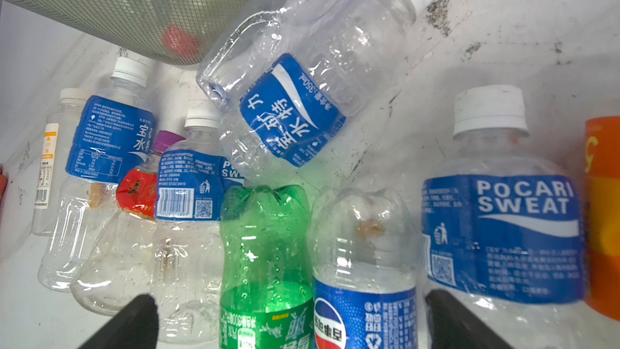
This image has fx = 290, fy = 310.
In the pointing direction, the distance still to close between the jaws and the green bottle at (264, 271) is 6.1 centimetres.
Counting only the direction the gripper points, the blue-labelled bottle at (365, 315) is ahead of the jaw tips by 2.8 centimetres.
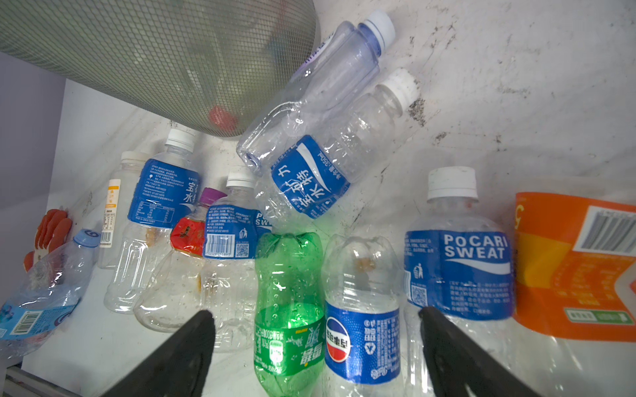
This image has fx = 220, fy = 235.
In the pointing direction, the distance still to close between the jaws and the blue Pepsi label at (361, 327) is 3.4 centimetres.
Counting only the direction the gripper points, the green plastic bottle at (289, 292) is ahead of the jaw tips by 6.6 centimetres.
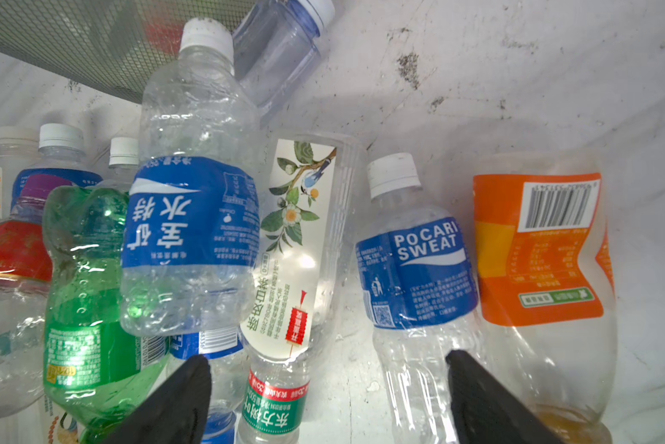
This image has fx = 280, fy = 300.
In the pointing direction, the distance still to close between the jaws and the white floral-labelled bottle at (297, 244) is 7.5 centimetres.
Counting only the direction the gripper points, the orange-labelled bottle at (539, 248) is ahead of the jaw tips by 5.8 centimetres.
